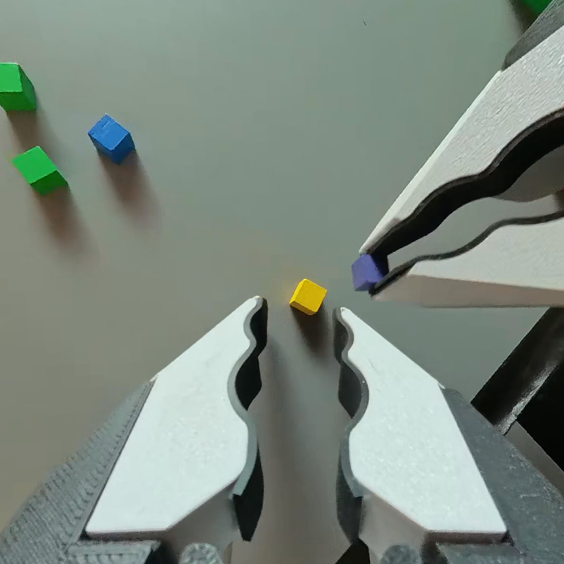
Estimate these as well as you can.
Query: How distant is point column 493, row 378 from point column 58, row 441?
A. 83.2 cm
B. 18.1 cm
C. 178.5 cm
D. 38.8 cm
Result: B
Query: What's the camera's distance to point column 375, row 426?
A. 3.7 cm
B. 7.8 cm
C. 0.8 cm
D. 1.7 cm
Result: B
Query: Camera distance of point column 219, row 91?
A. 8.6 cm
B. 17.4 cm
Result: B
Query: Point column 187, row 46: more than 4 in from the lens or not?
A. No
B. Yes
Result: B
